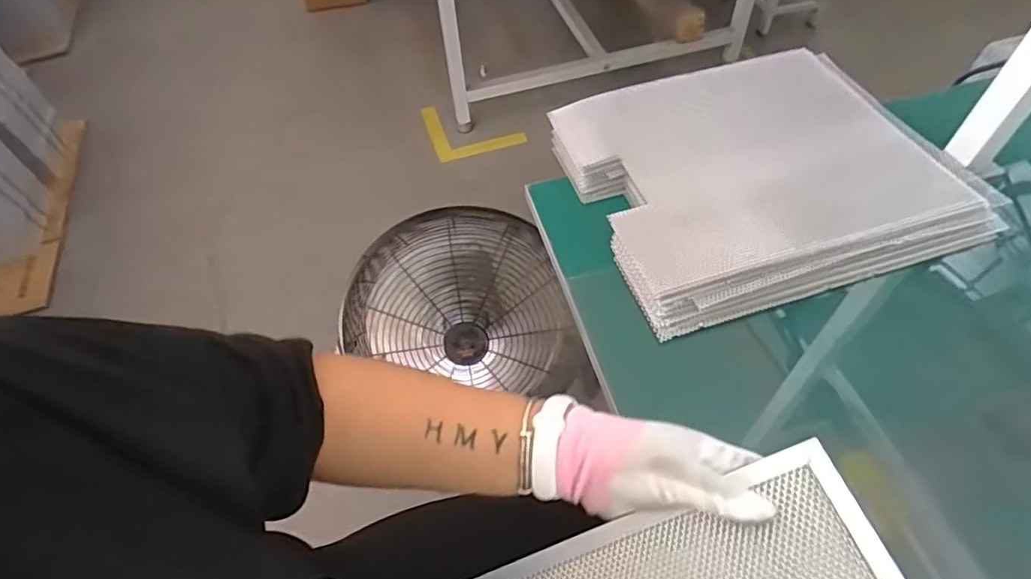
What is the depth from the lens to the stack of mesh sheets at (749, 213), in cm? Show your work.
Opposite edges: (638, 306), (1000, 195)
Actual size across the view ≈ 39.0 cm
Size in the image = sqrt((1000 - 638)^2 + (306 - 195)^2) = 379 px
Focal length ≈ 570 px
Distance from the camera = focal length * actual size / size in the image = 570 * 39.0 / 379 = 58.7 cm
